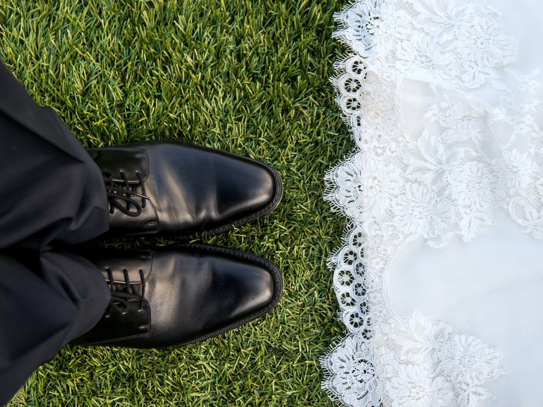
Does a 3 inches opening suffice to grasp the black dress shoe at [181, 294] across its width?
no
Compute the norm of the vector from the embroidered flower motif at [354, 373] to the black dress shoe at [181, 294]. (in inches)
7.9
